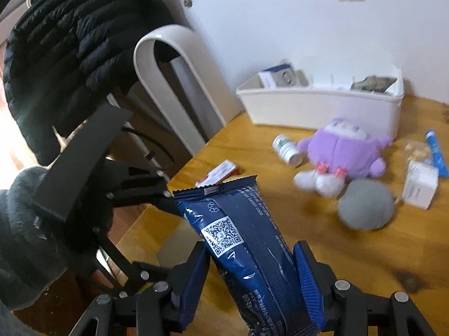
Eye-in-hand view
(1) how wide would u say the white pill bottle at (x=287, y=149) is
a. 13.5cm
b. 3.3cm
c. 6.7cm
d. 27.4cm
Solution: b
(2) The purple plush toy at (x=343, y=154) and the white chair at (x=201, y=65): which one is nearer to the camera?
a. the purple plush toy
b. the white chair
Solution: a
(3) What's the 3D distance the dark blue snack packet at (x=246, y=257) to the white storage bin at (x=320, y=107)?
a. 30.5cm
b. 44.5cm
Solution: a
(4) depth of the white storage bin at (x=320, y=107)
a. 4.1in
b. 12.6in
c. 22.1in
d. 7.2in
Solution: b
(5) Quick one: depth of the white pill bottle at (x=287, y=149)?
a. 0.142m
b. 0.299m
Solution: b
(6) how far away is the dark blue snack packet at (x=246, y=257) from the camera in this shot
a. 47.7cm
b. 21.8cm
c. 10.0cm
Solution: c
